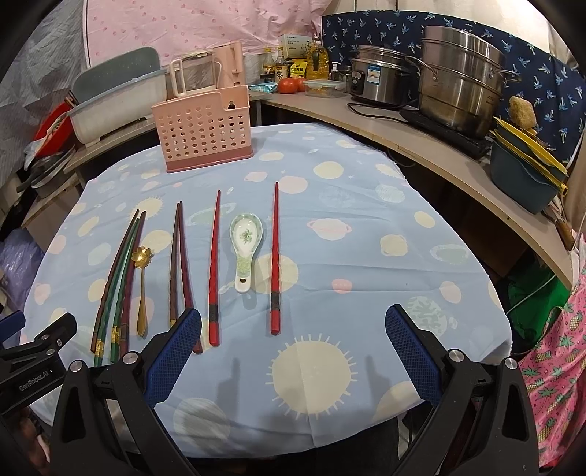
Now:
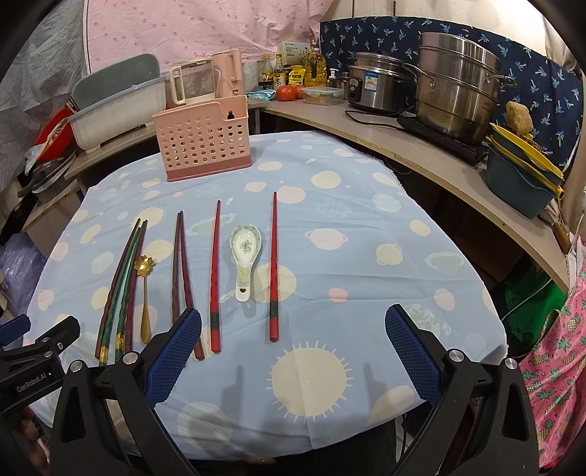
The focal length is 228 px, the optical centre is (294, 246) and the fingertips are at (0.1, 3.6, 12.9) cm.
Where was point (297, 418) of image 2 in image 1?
[299, 415]
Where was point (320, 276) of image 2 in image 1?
[323, 267]
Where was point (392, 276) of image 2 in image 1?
[397, 267]
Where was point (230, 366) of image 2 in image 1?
[227, 359]
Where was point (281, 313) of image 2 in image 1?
[282, 304]
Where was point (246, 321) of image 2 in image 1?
[246, 313]
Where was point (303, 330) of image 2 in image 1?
[305, 322]
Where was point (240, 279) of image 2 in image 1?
[240, 269]
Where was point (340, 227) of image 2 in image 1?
[343, 217]
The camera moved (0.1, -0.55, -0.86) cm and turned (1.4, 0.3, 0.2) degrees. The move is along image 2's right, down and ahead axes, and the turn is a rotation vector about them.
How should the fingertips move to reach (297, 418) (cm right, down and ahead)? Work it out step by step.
Same point in image 1: (299, 415)
Lens distortion: too large to triangulate
Depth ≈ 13.9 cm
Right of the camera ≈ 0.2 cm
Down from the camera ≈ 13.3 cm
From the fingertips = (right, down, depth) − fingertips = (0.2, 13.3, 13.9) − (0.1, 3.6, 12.9) = (0.1, 9.7, 1.0) cm
Between the fingers? no
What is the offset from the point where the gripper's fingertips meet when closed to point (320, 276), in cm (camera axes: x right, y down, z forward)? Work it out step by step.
Same point in image 1: (323, 267)
Lens distortion: small
Corrected for the turn = (323, 267) rotated by (-1.4, -0.3, -0.2) degrees = (322, 273)
Parallax in y = 273 − 276 = -3 px, too small to triangulate
Depth ≈ 24.0 cm
Right of the camera = (x − centre x) × depth ÷ focal length = (320 − 294) × 24.0 ÷ 228 = 2.7 cm
Down from the camera = (y − centre y) × depth ÷ focal length = (276 − 246) × 24.0 ÷ 228 = 3.2 cm
From the fingertips = (right, down, depth) − fingertips = (2.7, 3.2, 24.0) − (0.1, 3.6, 12.9) = (2.6, -0.4, 11.1) cm
Between the fingers? no
